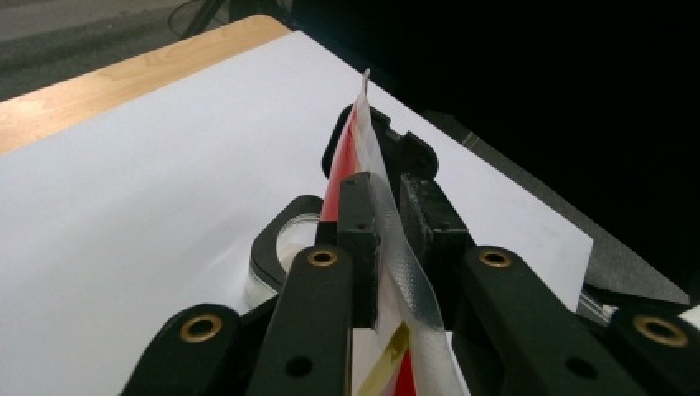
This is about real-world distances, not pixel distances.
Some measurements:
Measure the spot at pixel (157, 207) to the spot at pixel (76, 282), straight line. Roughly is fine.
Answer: ~8 cm
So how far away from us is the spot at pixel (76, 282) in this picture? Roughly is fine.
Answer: ~26 cm
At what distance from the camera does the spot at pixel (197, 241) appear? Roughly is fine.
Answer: ~31 cm
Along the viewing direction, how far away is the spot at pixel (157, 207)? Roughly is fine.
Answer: ~32 cm
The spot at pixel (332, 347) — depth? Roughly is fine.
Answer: ~5 cm
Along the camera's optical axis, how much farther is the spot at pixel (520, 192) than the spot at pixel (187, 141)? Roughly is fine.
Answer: ~10 cm
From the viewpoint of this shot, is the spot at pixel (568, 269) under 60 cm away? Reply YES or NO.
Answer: YES
